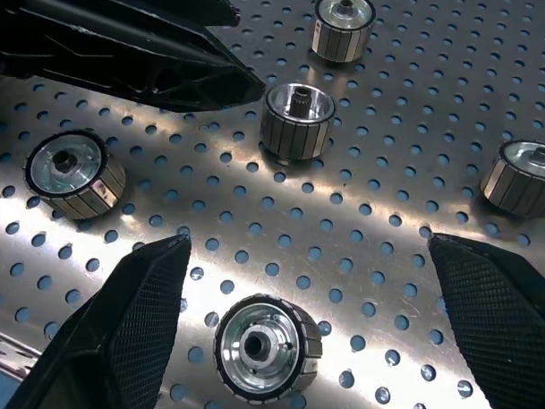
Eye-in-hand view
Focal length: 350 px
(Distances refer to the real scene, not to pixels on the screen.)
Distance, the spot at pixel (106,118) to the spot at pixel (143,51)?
12.9 cm
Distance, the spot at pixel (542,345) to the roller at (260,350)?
9.1 cm
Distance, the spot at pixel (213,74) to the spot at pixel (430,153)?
14.8 cm
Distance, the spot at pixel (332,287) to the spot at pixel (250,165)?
8.0 cm
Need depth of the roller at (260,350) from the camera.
13.0 cm
